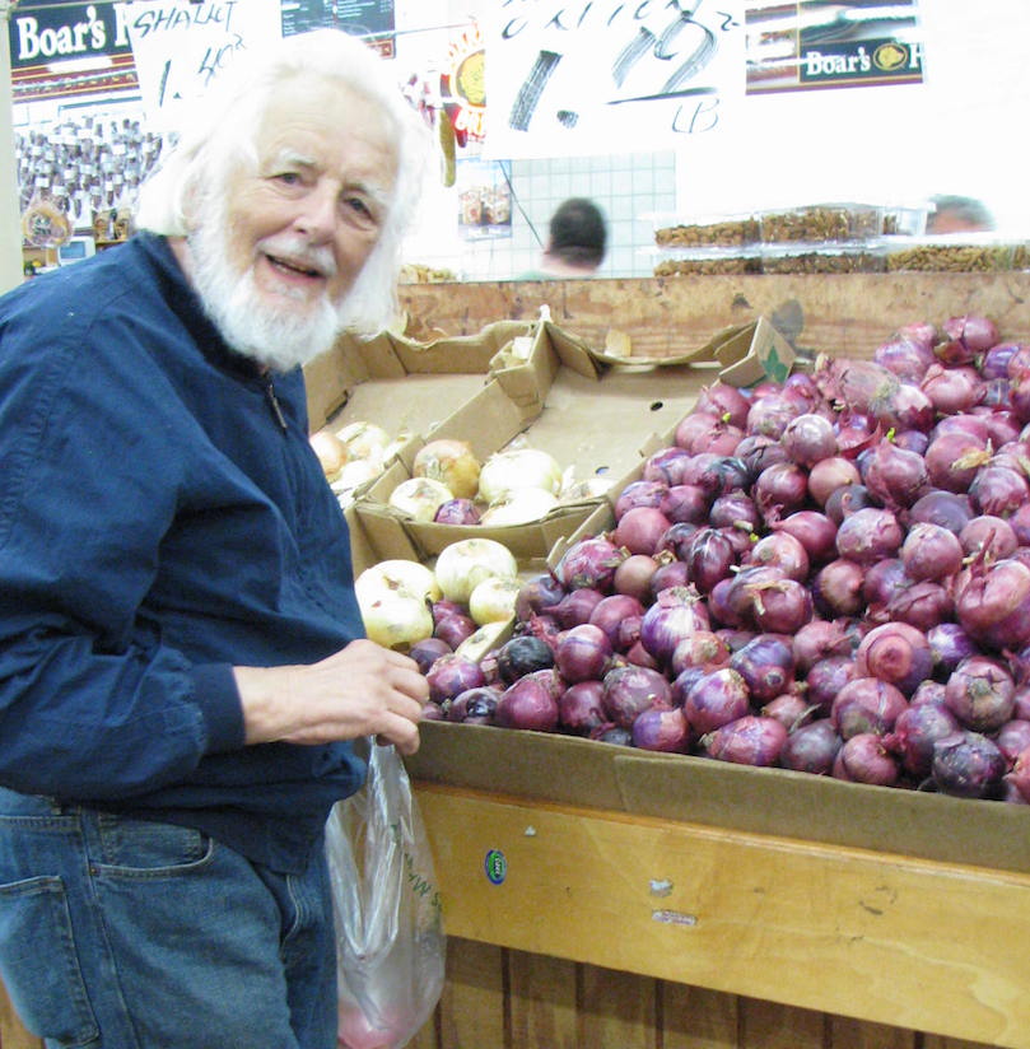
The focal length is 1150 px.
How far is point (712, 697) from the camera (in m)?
1.544
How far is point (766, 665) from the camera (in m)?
1.588
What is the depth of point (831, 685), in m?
1.562
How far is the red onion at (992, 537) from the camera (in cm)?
160.2
